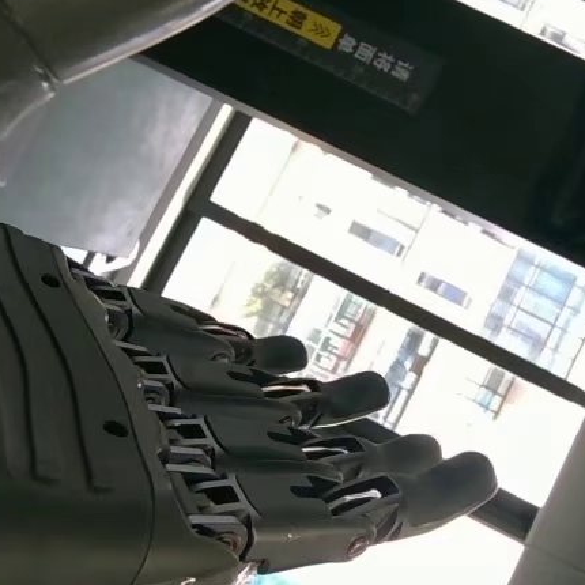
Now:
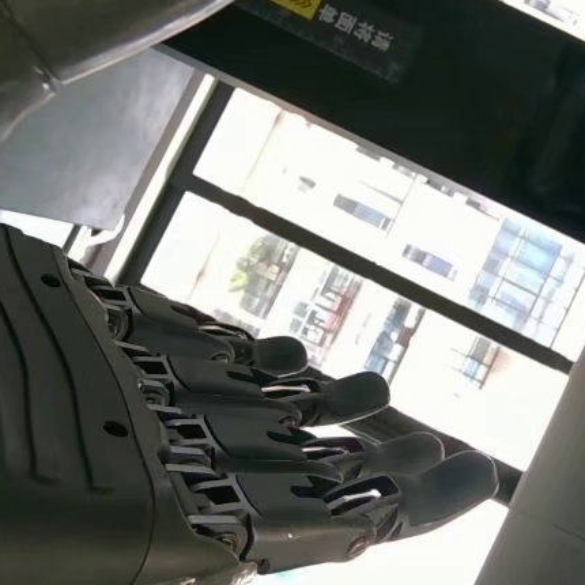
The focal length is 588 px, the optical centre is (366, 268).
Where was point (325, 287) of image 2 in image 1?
[339, 314]
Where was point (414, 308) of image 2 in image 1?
[427, 336]
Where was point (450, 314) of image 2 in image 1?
[465, 343]
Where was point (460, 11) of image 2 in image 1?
[479, 43]
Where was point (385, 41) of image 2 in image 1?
[405, 71]
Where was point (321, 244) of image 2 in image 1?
[335, 270]
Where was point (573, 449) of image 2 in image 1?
out of view
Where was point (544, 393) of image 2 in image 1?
[561, 427]
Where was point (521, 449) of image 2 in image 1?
[537, 483]
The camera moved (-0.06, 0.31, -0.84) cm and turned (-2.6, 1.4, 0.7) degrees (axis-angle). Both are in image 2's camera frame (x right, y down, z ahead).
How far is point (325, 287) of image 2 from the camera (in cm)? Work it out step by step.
Same point in image 1: (339, 314)
Lens distortion: small
Without the rotation = (339, 314) rotated by (2.6, -1.4, -0.7) degrees = (325, 288)
Shift in y = 288 - 287 = 1 px, too small to triangulate
Depth ~ 281.3 cm
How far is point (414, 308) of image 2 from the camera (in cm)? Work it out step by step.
Same point in image 1: (427, 336)
Lens distortion: small
Without the rotation = (427, 336) rotated by (2.6, -1.4, -0.7) degrees = (413, 308)
Shift in x = 413 - 414 = -1 px, too small to triangulate
Depth ~ 278.9 cm
